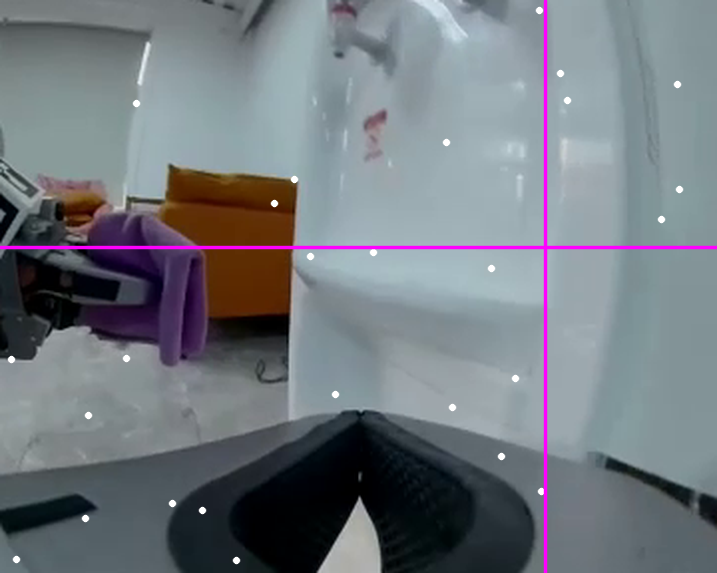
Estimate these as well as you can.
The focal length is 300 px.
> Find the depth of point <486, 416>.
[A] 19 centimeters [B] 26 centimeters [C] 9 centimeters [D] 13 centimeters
[D]
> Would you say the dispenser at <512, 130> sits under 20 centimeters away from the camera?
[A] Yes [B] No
[A]
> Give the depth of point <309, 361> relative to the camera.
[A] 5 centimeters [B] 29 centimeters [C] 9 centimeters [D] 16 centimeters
[B]
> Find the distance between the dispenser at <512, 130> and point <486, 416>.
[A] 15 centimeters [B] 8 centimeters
[A]
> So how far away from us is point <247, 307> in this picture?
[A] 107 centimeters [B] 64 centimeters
[A]
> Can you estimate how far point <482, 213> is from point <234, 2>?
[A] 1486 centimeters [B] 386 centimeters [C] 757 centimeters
[B]
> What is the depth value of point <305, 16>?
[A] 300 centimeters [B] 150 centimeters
[B]
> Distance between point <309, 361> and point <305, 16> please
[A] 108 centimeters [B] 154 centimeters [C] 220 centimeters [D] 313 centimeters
[C]
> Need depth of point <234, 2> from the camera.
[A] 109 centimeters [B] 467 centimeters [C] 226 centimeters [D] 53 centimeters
[C]
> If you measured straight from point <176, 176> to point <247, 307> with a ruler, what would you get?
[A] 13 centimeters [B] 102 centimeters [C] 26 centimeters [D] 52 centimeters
[D]
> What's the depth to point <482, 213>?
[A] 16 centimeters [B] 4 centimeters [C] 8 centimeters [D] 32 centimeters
[A]
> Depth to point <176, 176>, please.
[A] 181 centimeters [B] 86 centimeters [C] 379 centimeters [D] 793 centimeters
[B]
